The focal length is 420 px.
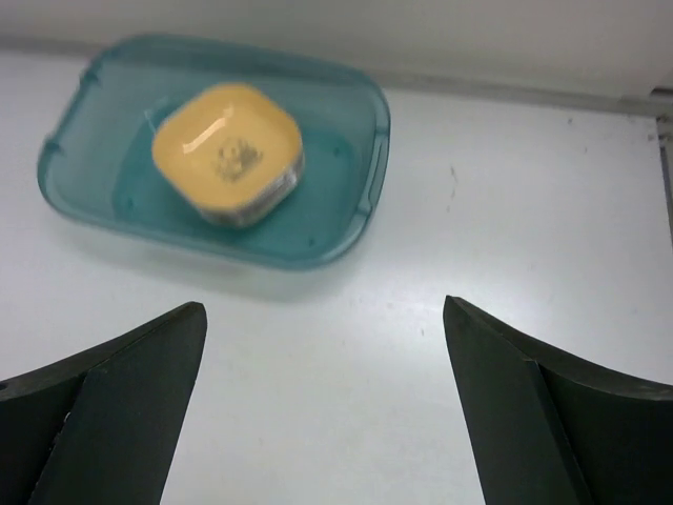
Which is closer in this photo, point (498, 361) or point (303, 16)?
point (498, 361)

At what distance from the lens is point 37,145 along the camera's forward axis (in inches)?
21.58

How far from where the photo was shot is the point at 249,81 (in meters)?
0.561

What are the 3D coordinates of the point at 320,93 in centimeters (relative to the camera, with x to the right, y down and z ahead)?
(-2.3, -20.7, 52.9)

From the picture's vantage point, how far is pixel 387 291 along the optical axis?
1.544ft

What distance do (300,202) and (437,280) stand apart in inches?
7.43

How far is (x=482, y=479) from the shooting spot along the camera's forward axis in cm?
11.4

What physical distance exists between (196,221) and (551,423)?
1.587 feet

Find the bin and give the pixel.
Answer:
(375, 125)

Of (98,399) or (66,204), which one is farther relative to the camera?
(66,204)

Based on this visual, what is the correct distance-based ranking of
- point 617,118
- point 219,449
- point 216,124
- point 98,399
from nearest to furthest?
1. point 98,399
2. point 219,449
3. point 216,124
4. point 617,118

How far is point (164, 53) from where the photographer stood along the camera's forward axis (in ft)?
1.694

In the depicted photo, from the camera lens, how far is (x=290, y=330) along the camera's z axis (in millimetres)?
458

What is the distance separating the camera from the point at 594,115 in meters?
0.549

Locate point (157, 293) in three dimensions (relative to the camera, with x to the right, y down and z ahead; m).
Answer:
(-0.209, 0.043, 0.477)

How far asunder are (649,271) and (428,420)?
30.9 centimetres

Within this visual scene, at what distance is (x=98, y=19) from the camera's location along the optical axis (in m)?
0.556

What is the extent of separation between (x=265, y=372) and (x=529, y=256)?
0.327m
